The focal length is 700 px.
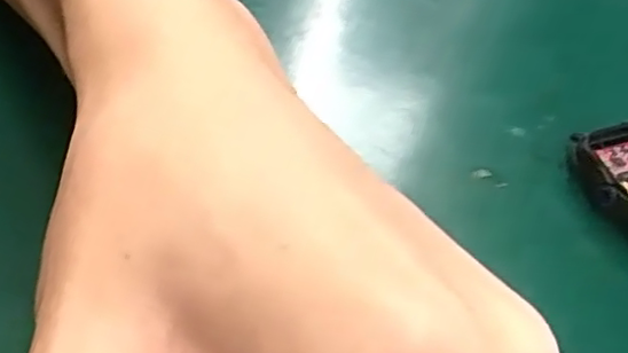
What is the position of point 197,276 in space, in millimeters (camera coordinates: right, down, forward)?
(-18, 15, 108)

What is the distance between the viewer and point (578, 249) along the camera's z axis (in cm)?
22.6

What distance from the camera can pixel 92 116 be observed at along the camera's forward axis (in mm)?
135

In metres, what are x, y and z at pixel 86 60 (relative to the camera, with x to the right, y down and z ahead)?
(-0.049, -0.025, 0.145)

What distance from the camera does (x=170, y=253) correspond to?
0.11 meters

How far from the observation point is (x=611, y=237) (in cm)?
22.2

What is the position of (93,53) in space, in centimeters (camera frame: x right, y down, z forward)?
(-4.7, -2.6, 14.5)

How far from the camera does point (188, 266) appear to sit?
0.11m

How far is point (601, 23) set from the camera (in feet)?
2.44

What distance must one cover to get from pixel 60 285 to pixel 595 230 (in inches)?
6.53

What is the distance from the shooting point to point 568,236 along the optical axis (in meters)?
0.23

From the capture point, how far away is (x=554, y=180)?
236mm

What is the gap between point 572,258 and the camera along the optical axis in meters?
0.23

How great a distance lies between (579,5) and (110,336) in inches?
28.39
